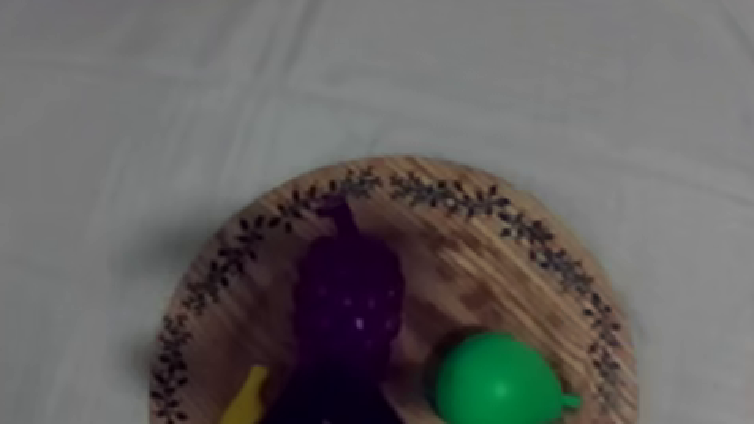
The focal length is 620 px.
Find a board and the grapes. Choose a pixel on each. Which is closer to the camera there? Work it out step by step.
Board: pixel (547, 260), depth ≈ 37.5 cm
Grapes: pixel (348, 291), depth ≈ 33.6 cm
Depths: 33.6 < 37.5
Closer: grapes
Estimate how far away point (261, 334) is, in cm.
37.6
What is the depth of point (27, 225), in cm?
40.5
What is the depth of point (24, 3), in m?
0.451
